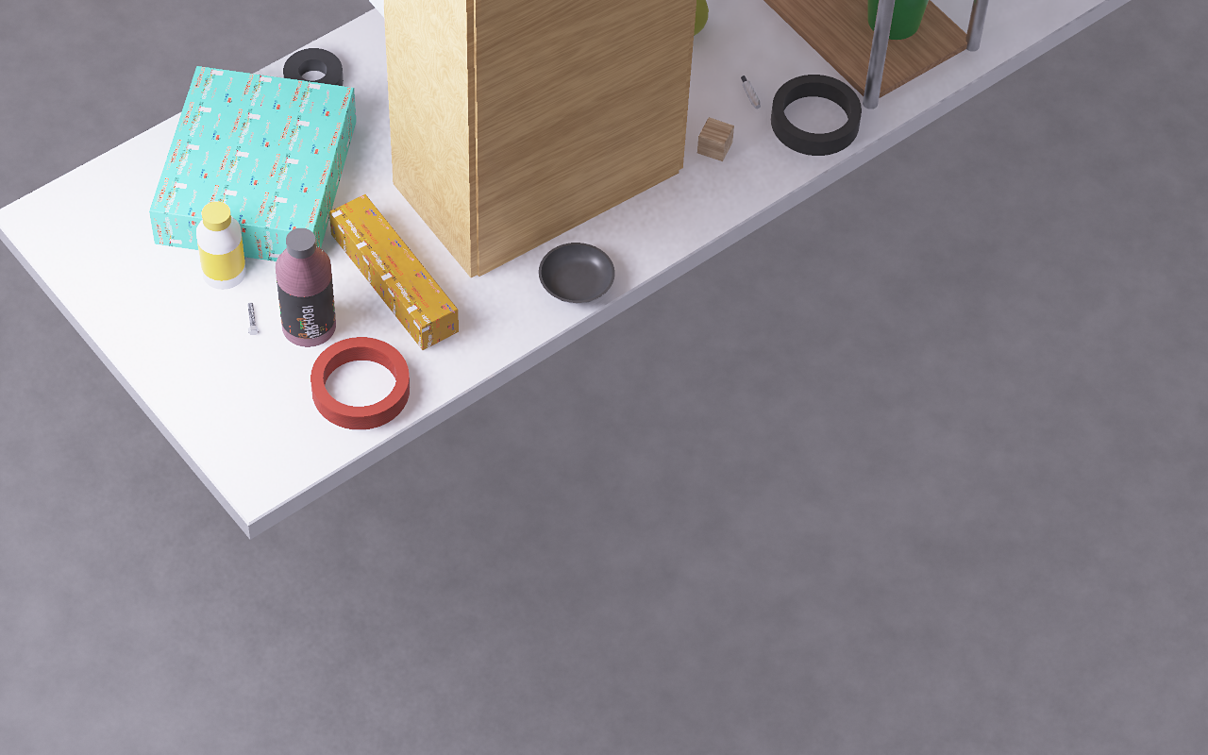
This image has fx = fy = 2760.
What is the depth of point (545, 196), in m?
2.930
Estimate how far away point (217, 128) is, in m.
2.999
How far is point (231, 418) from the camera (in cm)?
284.7
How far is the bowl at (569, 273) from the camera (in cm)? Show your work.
Actual size ≈ 8.1 cm
Endpoints: (539, 273), (614, 273)
Apparent size = 614 − 539 = 75 px
Depth = focal length × actual size / apparent size = 2760 × 8.1 / 75 = 298.1 cm
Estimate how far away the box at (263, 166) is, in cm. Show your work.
Actual size ≈ 18.6 cm
Endpoints: (168, 153), (340, 178)
Apparent size = √((340 − 168)² + (178 − 153)²) = 174 px
Depth = focal length × actual size / apparent size = 2760 × 18.6 / 174 = 295.0 cm
